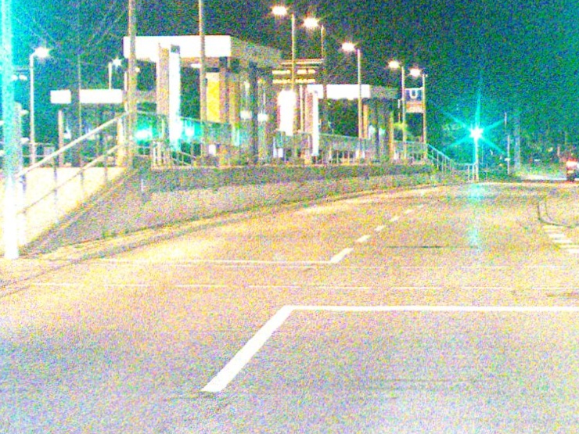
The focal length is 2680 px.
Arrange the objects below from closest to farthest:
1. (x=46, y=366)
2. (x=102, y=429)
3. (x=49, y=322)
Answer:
(x=102, y=429) < (x=46, y=366) < (x=49, y=322)

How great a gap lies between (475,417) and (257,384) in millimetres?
2037

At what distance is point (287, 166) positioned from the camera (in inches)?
2417

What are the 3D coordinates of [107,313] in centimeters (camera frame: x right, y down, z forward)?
(-142, 75, 2115)

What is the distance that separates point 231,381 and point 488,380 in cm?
150

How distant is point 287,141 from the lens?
65.0m

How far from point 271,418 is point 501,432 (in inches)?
47.8

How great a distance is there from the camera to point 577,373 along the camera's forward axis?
53.6 ft

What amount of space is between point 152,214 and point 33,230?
9.53 meters

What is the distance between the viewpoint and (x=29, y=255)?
29.5m

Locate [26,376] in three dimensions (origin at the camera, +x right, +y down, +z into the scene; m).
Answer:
(-1.53, 0.92, 15.81)

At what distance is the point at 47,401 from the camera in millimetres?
14396

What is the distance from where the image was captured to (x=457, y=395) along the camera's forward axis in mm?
14866

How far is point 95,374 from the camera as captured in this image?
16.1m

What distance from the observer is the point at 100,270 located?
2720cm

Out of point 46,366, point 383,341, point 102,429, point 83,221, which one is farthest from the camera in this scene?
point 83,221

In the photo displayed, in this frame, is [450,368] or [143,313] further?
[143,313]

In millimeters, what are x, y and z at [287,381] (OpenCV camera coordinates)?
(-11, 950, 15629)

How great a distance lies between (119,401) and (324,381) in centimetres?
159

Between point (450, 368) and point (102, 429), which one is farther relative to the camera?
point (450, 368)

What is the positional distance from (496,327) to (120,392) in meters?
5.40

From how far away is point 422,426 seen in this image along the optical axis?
13402mm

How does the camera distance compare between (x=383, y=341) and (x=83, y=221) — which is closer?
(x=383, y=341)
